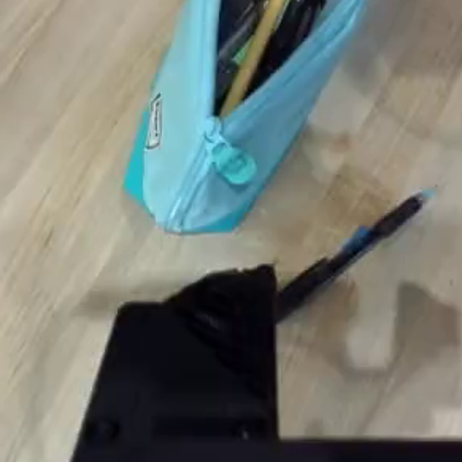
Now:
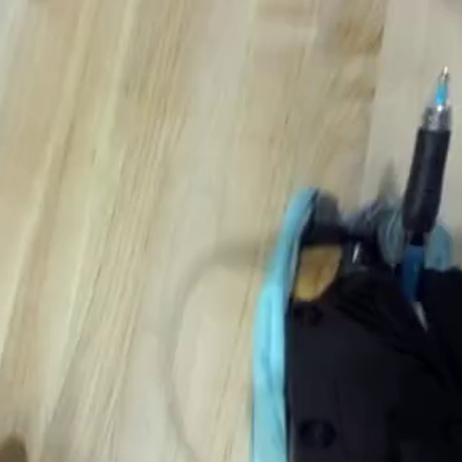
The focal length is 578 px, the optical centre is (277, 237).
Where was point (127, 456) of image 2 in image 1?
[32, 73]
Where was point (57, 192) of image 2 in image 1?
out of view
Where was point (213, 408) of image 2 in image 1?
[128, 61]
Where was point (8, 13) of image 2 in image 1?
out of view
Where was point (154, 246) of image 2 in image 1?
out of view
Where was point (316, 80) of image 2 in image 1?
out of view
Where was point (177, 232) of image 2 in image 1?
out of view
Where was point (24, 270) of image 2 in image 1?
out of view
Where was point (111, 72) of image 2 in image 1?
out of view
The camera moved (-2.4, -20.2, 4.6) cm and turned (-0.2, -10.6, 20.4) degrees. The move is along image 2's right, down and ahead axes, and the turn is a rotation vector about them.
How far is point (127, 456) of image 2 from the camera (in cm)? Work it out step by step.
In image 1: (32, 73)
Lens distortion: small
Corrected for the turn = (32, 73) rotated by (0.2, 10.6, -20.4) degrees = (110, 153)
Disparity in y = 153 - 456 = -303 px
Pixels from centre = 153 - 237 = -84 px
Depth = (focal length * move down - pixels from centre * move ahead) / disparity = (578 * (-20.2) - (-84) * 4.6) / (-303) = (-11675.6 - (-386.4)) / (-303) = -11289.2 / (-303) = 37.3 cm
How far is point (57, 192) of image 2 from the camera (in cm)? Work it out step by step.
In image 1: out of view, so can't triangulate
Depth by eye ≈ 41.2 cm
